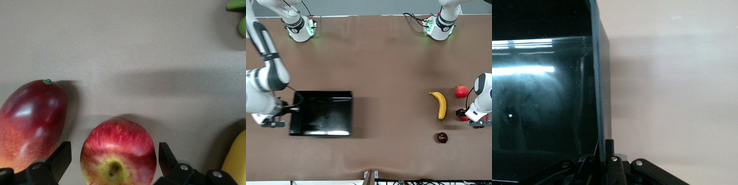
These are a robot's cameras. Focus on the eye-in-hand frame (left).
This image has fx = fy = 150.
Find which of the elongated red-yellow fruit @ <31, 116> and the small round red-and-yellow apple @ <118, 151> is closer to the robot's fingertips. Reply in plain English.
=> The small round red-and-yellow apple is nearest.
